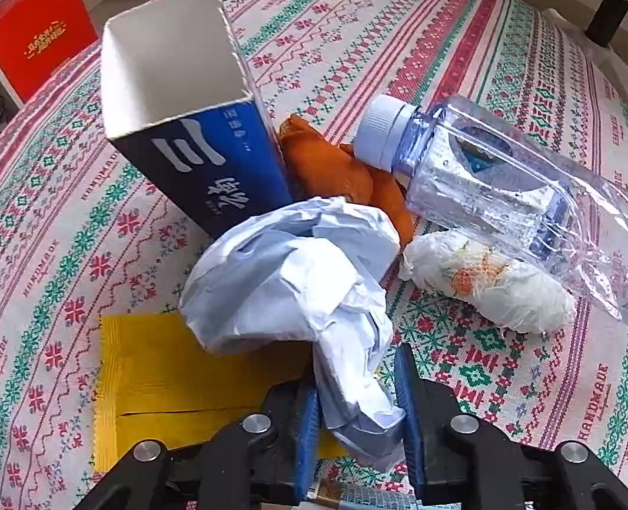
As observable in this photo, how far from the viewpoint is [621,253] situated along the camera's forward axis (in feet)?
0.344

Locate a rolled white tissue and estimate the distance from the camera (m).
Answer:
[487,283], 0.138 m

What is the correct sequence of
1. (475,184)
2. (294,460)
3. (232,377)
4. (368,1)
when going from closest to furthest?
1. (294,460)
2. (475,184)
3. (232,377)
4. (368,1)

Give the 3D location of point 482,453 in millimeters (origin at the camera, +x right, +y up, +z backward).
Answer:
(34, -41, -61)

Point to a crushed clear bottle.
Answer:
(528,200)

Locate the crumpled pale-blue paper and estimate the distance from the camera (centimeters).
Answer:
(299, 271), 9.3 centimeters

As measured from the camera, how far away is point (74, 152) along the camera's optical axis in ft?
0.706

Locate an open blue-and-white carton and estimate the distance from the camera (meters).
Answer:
(187, 118), 0.082 meters

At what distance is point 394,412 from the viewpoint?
0.297 feet

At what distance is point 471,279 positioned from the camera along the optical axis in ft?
0.461

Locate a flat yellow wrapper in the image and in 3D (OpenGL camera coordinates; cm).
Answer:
[169, 383], at (-6.6, -5.6, -14.6)

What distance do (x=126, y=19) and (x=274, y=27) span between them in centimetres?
20.0

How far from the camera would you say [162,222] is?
0.184m

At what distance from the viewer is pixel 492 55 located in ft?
0.759

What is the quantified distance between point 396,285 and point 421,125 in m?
0.074

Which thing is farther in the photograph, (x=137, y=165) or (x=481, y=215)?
(x=481, y=215)

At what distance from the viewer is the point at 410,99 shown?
0.214 meters

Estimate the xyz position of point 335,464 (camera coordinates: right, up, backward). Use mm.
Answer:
(7, -88, -134)

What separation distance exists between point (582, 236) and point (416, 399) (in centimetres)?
9.0

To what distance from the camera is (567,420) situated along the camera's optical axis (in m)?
0.130

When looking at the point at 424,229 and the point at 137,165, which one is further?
the point at 424,229

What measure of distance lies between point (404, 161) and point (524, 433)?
13.4 centimetres
